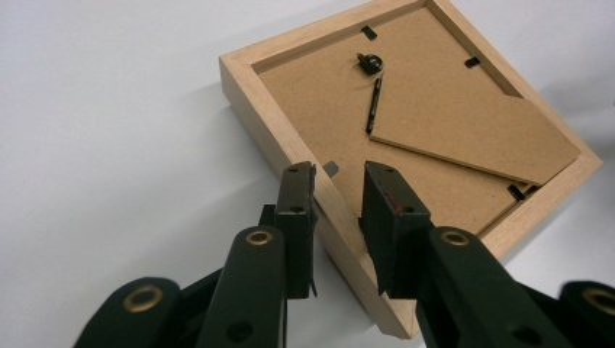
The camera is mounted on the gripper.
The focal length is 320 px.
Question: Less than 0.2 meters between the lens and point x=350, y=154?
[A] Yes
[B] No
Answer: [A] Yes

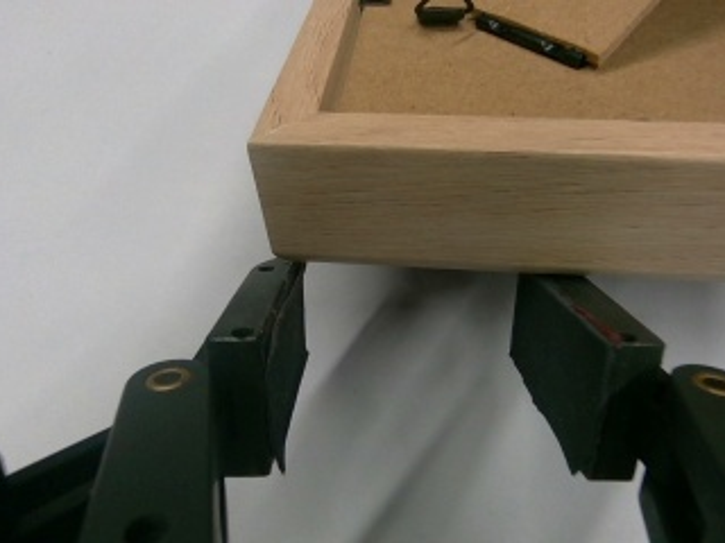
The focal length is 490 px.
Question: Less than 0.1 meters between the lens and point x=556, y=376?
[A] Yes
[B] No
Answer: [A] Yes

